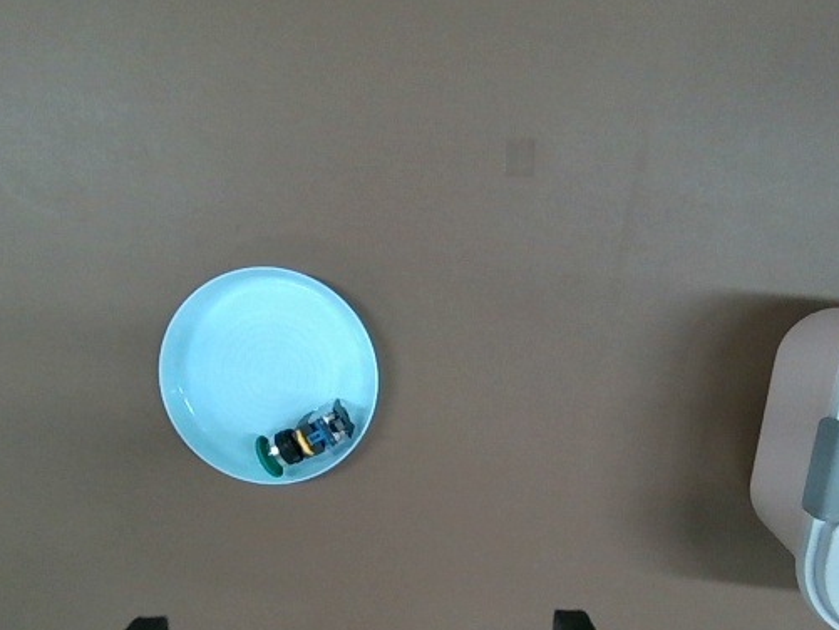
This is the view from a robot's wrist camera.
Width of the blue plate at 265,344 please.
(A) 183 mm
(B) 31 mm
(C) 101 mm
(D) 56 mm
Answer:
(A) 183 mm
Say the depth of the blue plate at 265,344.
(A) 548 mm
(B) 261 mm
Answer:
(A) 548 mm
